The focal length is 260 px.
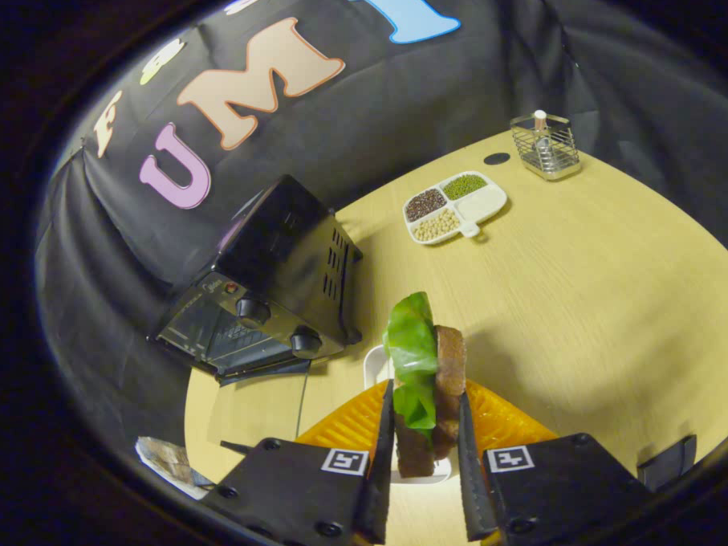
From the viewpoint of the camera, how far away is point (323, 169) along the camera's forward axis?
24.41 inches

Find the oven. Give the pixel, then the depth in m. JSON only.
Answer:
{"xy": [268, 292], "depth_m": 0.234}

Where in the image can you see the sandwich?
(429, 380)

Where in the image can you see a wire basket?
(547, 144)

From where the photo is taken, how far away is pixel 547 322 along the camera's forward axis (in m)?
0.191

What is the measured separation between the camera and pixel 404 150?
0.559 m

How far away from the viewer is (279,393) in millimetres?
338

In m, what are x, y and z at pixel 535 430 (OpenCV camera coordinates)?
(0.061, 0.071, 0.067)

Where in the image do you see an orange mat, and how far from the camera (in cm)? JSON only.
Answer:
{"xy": [500, 420], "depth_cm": 8.2}

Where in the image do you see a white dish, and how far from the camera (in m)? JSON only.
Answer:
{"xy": [375, 363], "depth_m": 0.224}

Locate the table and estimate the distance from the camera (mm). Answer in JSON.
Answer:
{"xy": [588, 299], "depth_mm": 175}

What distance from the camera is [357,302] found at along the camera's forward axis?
1.168ft

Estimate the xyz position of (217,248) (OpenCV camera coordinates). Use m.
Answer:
(-0.145, -0.027, 0.229)

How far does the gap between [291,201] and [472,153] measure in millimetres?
378

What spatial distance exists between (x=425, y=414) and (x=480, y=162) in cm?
47.7

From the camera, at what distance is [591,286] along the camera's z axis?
0.179m

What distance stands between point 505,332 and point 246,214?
0.300 meters

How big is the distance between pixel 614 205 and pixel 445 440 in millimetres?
337

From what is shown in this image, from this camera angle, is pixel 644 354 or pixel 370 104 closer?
pixel 644 354

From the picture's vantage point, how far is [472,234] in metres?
0.290

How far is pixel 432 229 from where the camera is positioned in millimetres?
344

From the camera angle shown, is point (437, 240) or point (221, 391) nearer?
point (437, 240)

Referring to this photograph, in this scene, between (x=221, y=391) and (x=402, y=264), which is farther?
(x=221, y=391)
